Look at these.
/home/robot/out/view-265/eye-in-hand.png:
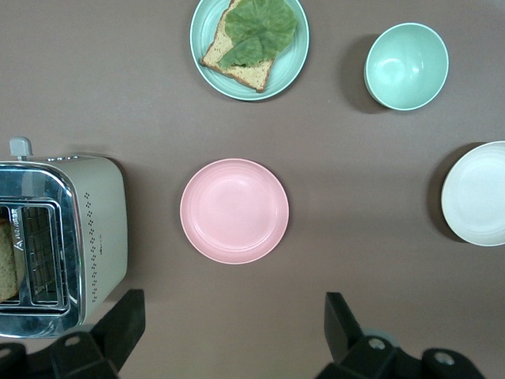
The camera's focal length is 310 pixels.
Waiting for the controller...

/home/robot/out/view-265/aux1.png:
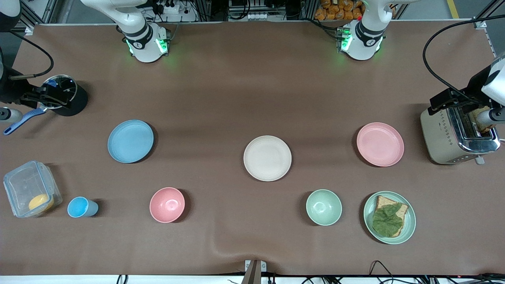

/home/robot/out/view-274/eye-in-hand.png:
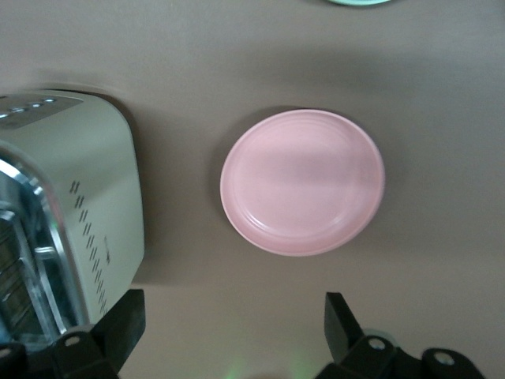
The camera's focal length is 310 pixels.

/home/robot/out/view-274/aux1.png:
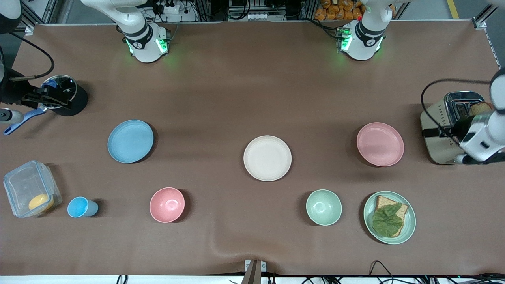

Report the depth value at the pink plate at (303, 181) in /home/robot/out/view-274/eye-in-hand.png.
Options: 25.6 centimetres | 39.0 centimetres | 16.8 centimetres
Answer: 39.0 centimetres
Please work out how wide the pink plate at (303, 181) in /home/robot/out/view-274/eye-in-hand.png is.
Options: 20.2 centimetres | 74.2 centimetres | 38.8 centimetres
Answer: 20.2 centimetres
